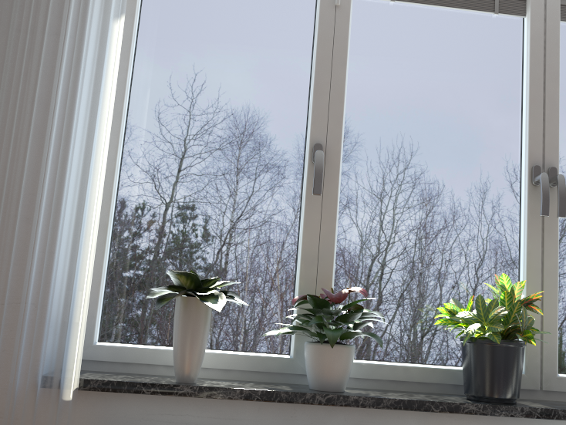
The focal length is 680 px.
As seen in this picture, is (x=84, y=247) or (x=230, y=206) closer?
(x=84, y=247)

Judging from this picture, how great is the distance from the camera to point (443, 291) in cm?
226

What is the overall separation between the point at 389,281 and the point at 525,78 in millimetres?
876

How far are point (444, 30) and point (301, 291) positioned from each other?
3.49 feet

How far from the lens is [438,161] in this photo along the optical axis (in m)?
2.33

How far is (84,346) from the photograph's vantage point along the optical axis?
6.94ft

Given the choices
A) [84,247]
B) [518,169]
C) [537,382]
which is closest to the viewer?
[84,247]

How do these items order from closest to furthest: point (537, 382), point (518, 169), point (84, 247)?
point (84, 247) < point (537, 382) < point (518, 169)

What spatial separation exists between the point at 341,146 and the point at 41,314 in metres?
1.06

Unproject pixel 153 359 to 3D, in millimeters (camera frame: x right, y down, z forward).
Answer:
(-397, 449, 2124)

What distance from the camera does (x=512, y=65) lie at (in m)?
2.41

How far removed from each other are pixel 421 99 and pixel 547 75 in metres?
0.46

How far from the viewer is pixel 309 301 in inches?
79.6

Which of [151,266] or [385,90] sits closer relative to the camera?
[151,266]

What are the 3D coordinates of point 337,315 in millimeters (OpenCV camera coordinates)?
(159, 299, 1994)

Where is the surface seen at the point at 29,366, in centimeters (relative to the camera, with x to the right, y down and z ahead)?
(-66, 40, 181)

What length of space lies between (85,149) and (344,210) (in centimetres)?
85

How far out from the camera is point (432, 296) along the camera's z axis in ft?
7.40

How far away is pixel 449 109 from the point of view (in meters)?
2.36

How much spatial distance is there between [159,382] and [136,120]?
2.86 ft

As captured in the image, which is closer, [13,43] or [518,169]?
[13,43]

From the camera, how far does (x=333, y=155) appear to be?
7.43 feet

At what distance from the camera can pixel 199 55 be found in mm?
2325
